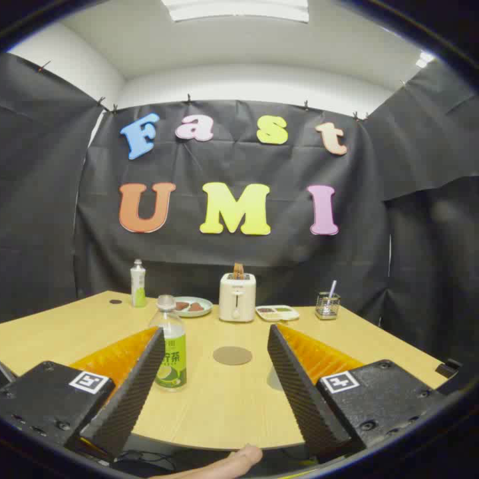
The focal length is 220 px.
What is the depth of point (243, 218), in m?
1.016
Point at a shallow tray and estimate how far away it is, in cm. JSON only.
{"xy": [277, 312], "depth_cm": 74.4}
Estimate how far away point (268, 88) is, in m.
1.105
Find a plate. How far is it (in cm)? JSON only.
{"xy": [195, 306], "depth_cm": 81.7}
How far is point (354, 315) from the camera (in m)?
0.656
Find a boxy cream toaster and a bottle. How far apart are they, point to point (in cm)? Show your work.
Boxy cream toaster: at (237, 297), depth ≈ 68.5 cm
Bottle: at (170, 345), depth ≈ 27.5 cm
Gap across the image ≈ 13.5 cm
Depth gap = 68.5 - 27.5 = 41.0 cm
Distance = √(gap across the image² + depth gap²) = √(13.5² + 41.0²) = 43.2 cm
